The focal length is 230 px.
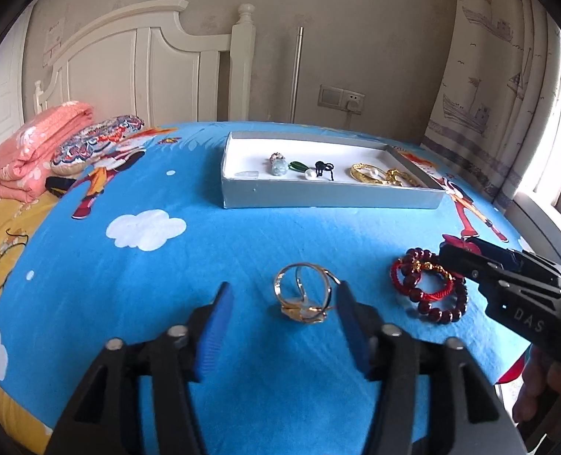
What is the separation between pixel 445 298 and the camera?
156 mm

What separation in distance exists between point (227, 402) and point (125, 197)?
9.84 inches

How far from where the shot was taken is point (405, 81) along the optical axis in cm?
67.0

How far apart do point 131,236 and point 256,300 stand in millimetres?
136

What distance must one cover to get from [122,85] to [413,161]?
1.16 metres

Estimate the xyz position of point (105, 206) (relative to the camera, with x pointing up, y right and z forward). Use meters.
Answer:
(0.026, -0.211, 0.215)

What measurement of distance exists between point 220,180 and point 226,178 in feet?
0.24

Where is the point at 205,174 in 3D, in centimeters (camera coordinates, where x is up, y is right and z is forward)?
(7.1, -9.9, 28.5)

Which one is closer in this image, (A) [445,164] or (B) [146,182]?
(B) [146,182]

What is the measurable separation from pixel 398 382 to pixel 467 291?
172 millimetres

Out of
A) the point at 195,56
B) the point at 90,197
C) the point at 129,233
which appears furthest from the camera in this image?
the point at 195,56

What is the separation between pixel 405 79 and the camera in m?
0.66

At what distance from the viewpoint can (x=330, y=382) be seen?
0.11 metres

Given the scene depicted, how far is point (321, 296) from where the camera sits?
15.7 centimetres

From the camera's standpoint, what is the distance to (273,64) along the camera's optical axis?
70.2 cm

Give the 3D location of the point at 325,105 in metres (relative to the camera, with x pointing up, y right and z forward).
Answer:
(0.475, 0.174, 0.786)

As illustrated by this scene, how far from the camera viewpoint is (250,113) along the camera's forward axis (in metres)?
0.83

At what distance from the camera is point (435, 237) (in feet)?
0.74

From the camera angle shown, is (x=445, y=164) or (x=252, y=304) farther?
(x=445, y=164)

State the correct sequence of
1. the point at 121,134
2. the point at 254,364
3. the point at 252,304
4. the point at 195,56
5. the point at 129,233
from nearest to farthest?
the point at 254,364 → the point at 252,304 → the point at 129,233 → the point at 121,134 → the point at 195,56

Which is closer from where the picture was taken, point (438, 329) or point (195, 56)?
point (438, 329)

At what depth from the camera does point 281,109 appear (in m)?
0.81

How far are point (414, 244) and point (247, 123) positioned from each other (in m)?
0.41
